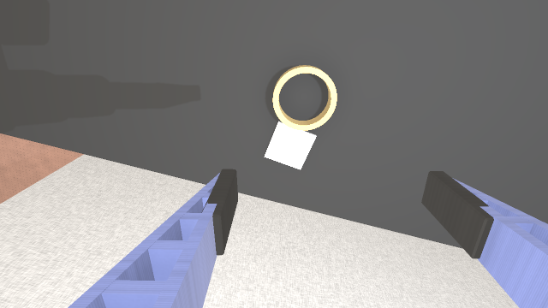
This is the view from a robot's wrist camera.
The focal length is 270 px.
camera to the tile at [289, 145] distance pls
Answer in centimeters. 43.6 centimeters
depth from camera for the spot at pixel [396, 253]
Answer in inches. 38.0 inches
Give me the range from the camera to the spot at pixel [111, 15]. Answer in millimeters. 369 millimeters
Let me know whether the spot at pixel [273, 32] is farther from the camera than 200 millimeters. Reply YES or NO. YES
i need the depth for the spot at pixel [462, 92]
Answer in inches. 15.6 inches
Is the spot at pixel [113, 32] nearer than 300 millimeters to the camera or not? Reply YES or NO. NO
